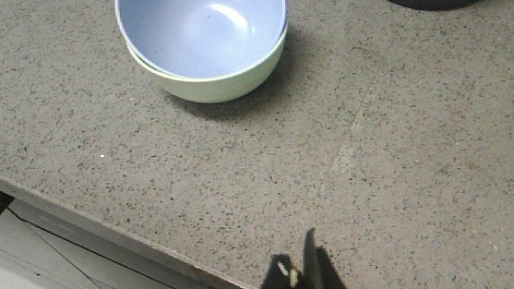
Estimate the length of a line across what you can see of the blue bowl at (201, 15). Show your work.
Physical size ≈ 13.1 cm
Opposite edges: (116, 15), (285, 15)
Size in the image = 285 - 116 = 169 px
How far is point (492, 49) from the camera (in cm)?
43.1
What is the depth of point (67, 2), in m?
0.486
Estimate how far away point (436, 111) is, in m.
0.391
